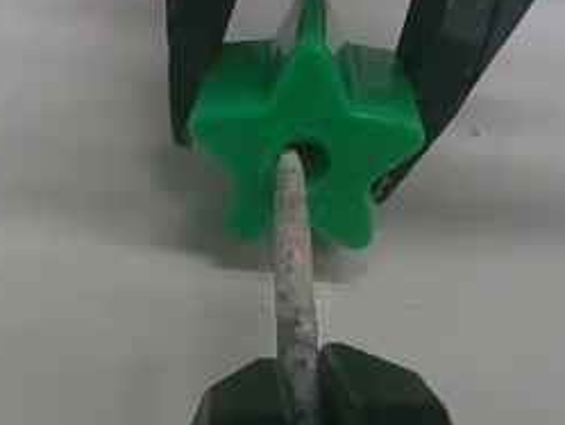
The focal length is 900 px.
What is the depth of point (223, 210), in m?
0.152
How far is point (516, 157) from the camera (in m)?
0.172
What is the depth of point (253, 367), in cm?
9.0
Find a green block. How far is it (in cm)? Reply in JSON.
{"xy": [305, 94], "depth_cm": 12.0}
